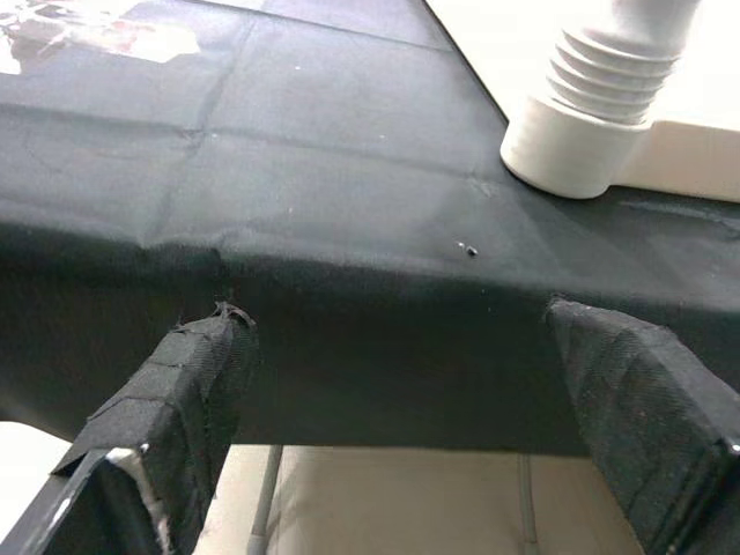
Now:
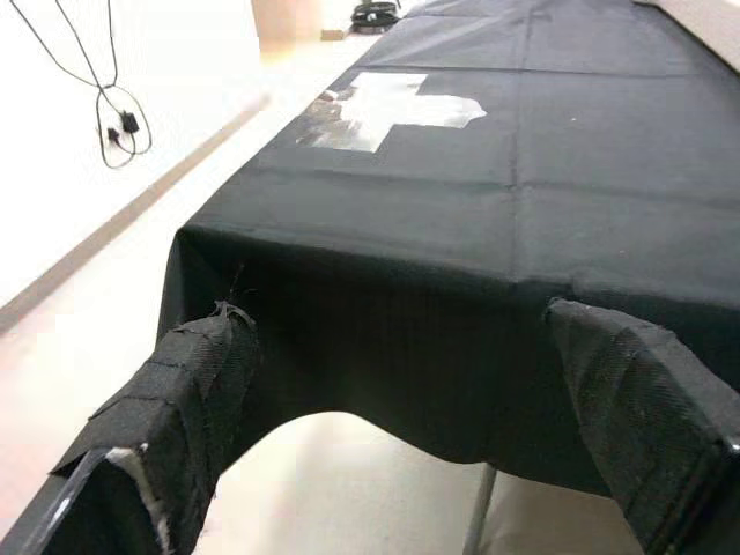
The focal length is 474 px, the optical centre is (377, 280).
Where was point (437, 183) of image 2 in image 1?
[95, 122]
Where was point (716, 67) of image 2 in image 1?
[446, 40]
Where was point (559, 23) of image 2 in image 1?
out of view
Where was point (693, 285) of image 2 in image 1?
[353, 245]
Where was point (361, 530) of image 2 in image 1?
hidden
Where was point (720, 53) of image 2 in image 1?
[451, 28]
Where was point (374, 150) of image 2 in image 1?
[21, 74]
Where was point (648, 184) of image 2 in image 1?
[347, 140]
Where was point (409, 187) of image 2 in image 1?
[51, 125]
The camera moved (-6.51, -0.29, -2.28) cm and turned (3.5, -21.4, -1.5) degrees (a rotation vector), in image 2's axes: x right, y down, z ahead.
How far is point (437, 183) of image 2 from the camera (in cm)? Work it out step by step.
Same point in image 1: (95, 122)
Lens distortion: small
Corrected for the turn = (95, 122) rotated by (-3.5, 21.4, 1.5) degrees = (305, 167)
Parallax in x = 305 - 437 = -132 px
Pixels from centre = 305 - 377 = -72 px
Depth = (focal length * move right - pixels from centre * move ahead) / parallax = (474 * (-6.51) - (-72) * (-2.28)) / (-132) = (-3085.74 - 164.16) / (-132) = -3249.9 / (-132) = 24.6 cm
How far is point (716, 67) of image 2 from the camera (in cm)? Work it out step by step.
Same point in image 1: (446, 40)
Lens distortion: small
Corrected for the turn = (446, 40) rotated by (-3.5, 21.4, 1.5) degrees = (649, 50)
Parallax in x = 649 - 716 = -67 px
Pixels from centre = 649 - 377 = 272 px
Depth = (focal length * move right - pixels from centre * move ahead) / parallax = (474 * (-6.51) - 272 * (-2.28)) / (-67) = (-3085.74 - (-620.16)) / (-67) = -2465.58 / (-67) = 36.8 cm
